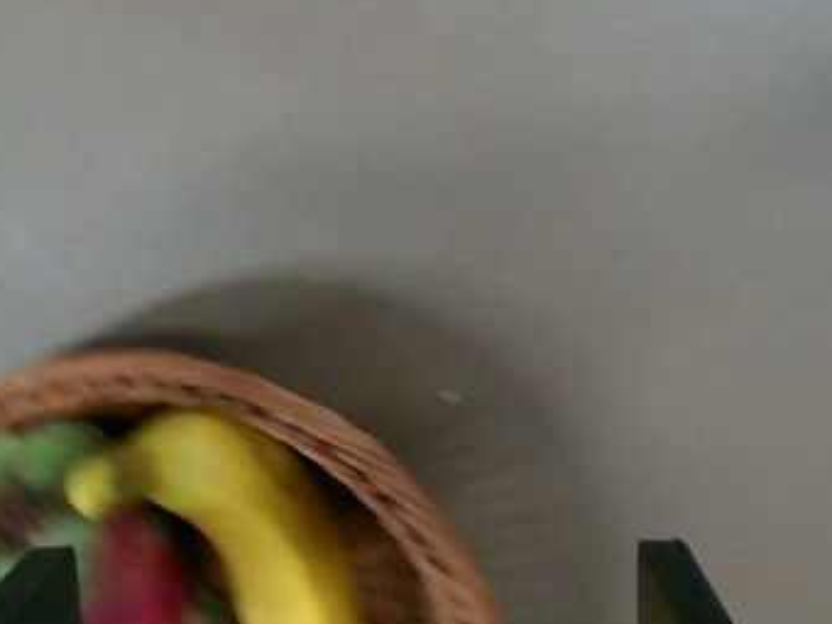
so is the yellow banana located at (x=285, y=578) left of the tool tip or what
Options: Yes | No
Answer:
Yes
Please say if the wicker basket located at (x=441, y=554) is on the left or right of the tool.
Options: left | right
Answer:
right
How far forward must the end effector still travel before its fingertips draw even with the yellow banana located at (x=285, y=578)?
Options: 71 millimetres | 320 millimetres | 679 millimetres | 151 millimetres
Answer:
151 millimetres
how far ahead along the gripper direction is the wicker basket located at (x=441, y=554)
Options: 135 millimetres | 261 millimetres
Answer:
135 millimetres
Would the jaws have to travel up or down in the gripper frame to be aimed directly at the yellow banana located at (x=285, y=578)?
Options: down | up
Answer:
down
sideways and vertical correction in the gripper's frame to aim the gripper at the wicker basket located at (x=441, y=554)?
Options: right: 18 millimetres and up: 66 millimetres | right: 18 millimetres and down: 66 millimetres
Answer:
right: 18 millimetres and down: 66 millimetres
